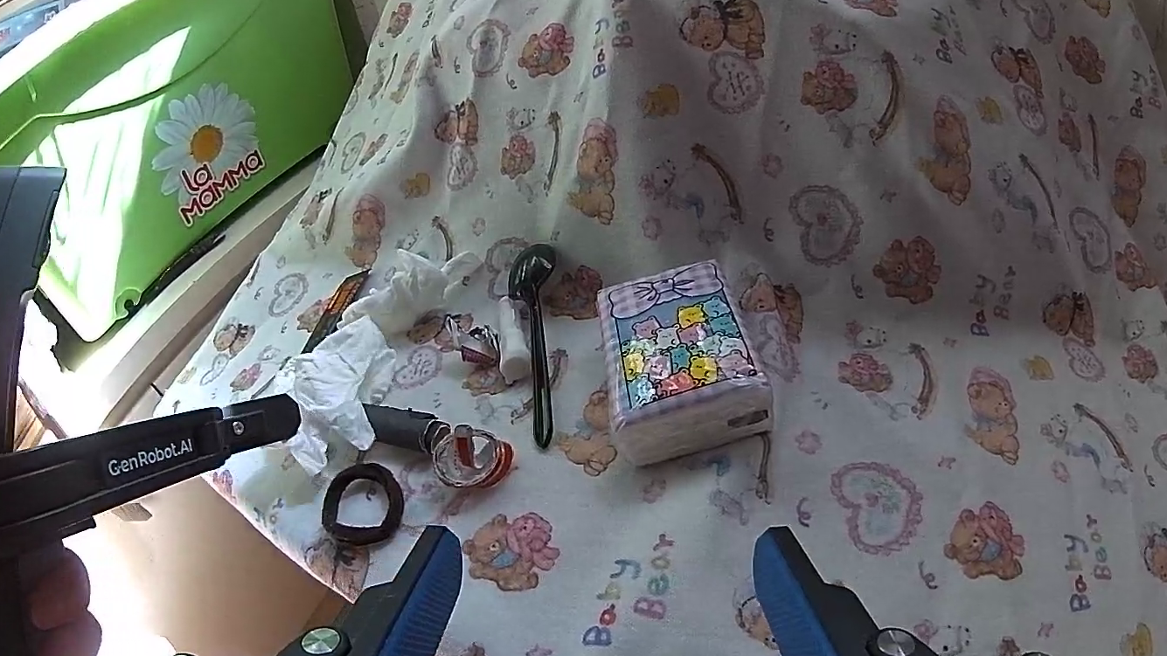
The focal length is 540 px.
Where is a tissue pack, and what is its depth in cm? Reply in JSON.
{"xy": [687, 383], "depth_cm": 17.2}
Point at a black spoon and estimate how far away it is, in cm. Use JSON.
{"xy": [531, 269], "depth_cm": 25.6}
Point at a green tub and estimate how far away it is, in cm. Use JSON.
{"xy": [197, 100], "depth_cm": 31.8}
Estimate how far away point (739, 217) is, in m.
0.231
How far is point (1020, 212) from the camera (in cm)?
18.2
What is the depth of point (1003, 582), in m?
0.134
